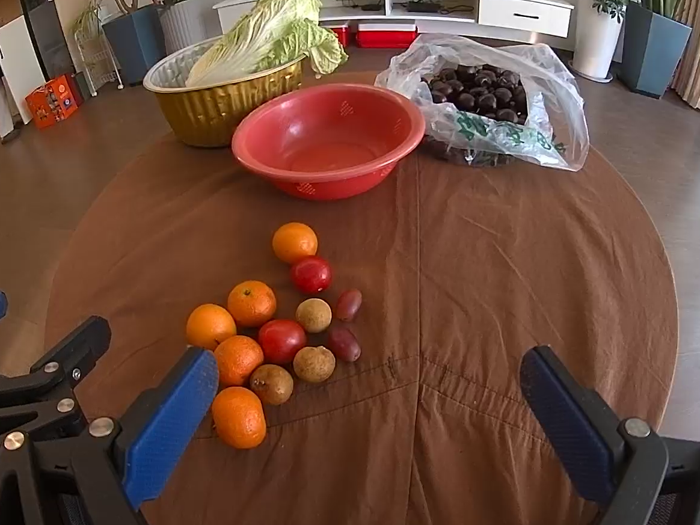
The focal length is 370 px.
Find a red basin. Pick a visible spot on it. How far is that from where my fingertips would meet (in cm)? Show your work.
Where the fingertips would meet: at (371, 345), depth: about 12.9 cm
Red basin: at (325, 142), depth: about 42.6 cm
Ahead = object depth - fingertip depth = 42.6 - 12.9 = 29.7 cm
Right of the fingertips: about -5.3 cm
Down from the fingertips: about -15.7 cm
Distance = sqrt(ahead^2 + right^2 + down^2) = sqrt(29.7^2 + (-5.3)^2 + (-15.7)^2) = 34.0 cm
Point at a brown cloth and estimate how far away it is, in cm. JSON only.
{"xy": [408, 479], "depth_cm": 18.4}
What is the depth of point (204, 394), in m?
0.099
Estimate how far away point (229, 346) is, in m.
0.218
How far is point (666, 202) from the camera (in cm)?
103.8
